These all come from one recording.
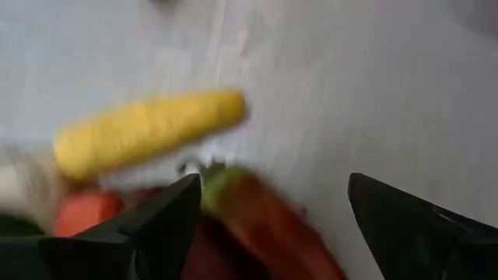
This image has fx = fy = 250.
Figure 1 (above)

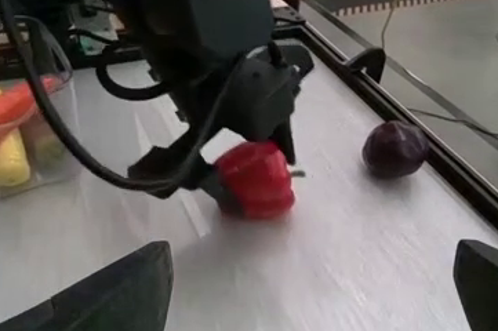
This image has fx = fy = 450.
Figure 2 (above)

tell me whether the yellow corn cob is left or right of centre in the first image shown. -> left
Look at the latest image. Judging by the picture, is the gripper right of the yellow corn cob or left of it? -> right
